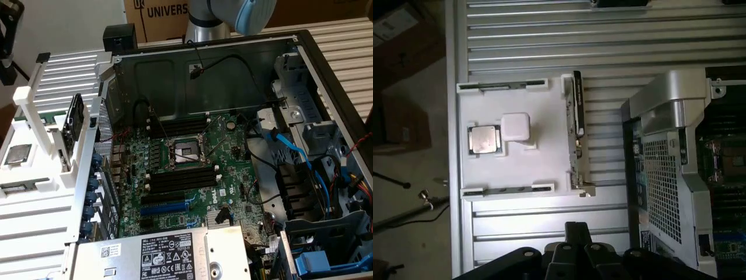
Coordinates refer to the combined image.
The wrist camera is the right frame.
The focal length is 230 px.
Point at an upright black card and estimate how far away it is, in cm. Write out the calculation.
Location: (577, 116)
Opposite edges: (577, 70), (580, 137)
Span in the image = √((580 - 577)² + (137 - 70)²) = 67 px
Physical span ≈ 9.2 cm
Depth = focal length × physical span / span in the image = 230 × 9.2 / 67 = 31.6 cm
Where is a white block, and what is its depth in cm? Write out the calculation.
Location: (516, 127)
Opposite edges: (500, 126), (530, 126)
Span in the image = 530 - 500 = 30 px
Physical span ≈ 3.0 cm
Depth = focal length × physical span / span in the image = 230 × 3.0 / 30 = 23.0 cm
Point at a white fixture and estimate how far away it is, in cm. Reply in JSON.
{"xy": [542, 158], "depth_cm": 37.6}
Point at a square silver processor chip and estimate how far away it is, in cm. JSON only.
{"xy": [484, 140], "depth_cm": 36.6}
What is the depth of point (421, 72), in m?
1.27
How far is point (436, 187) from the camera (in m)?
1.22
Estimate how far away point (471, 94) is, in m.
0.38
